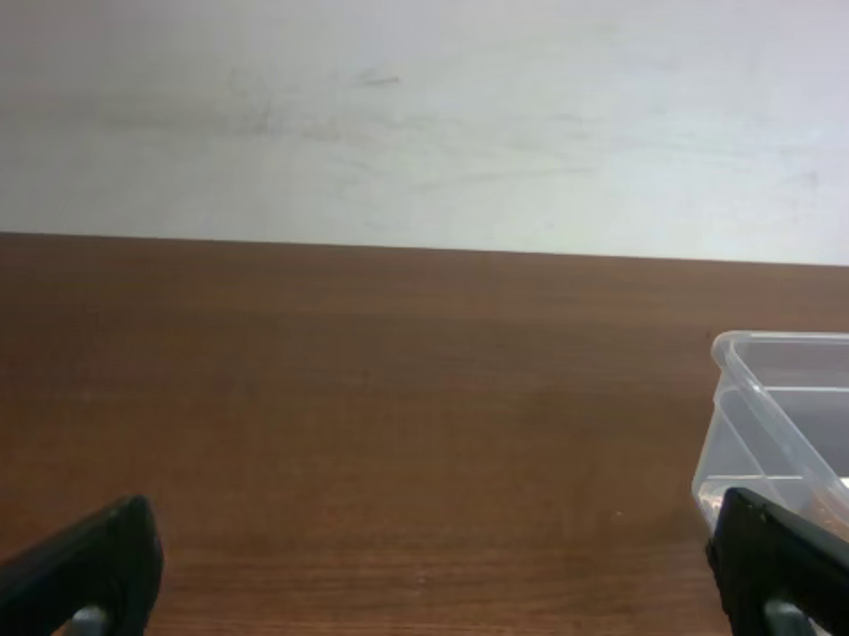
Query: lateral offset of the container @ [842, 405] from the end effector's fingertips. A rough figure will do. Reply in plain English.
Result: 22 cm to the right to line up with the container.
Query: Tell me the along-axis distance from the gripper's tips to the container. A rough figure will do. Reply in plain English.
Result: Approximately 19 cm.
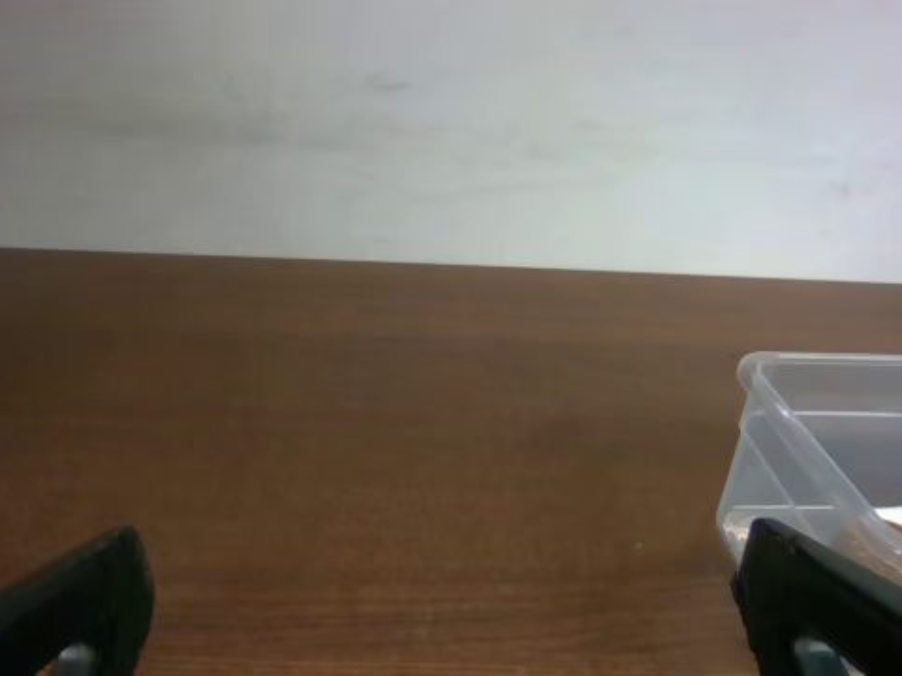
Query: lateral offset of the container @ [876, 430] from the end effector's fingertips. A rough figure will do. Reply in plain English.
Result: 22 cm to the right to line up with the container.
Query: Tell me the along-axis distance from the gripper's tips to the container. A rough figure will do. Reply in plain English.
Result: Approximately 19 cm.
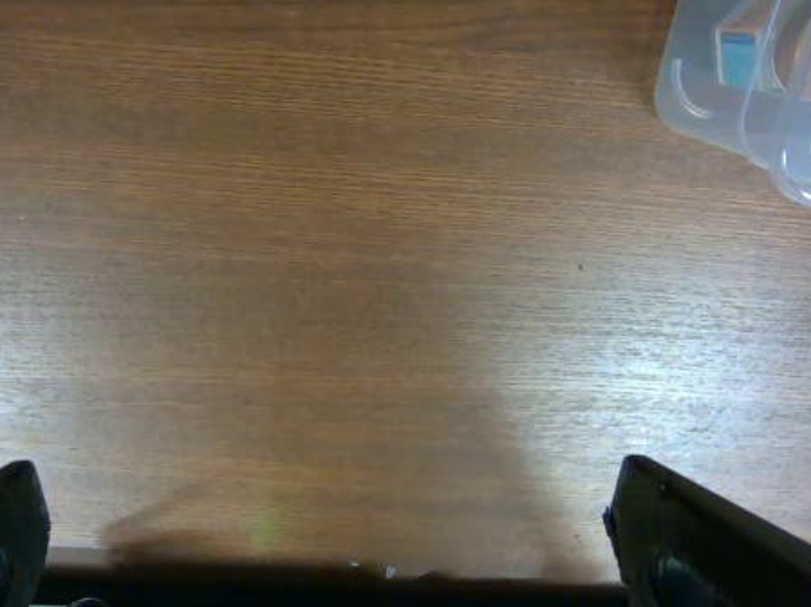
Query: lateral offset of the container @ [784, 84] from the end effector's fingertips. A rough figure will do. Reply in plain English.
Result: 13 cm to the right to line up with the container.
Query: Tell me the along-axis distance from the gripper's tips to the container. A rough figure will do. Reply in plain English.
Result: Approximately 10 cm.
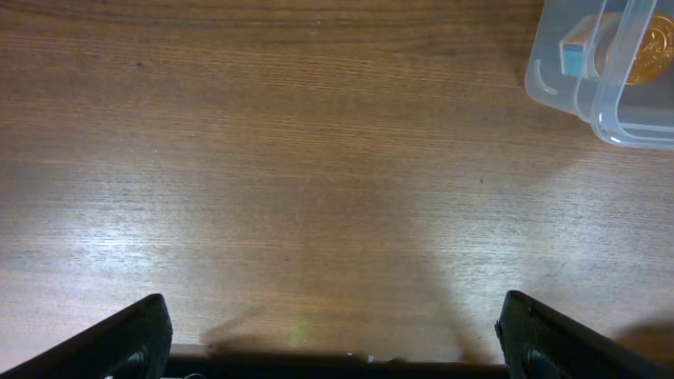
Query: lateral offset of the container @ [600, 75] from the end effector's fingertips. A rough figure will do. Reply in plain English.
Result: 13 cm to the right to line up with the container.
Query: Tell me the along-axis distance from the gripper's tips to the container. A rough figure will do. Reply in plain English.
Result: Approximately 10 cm.
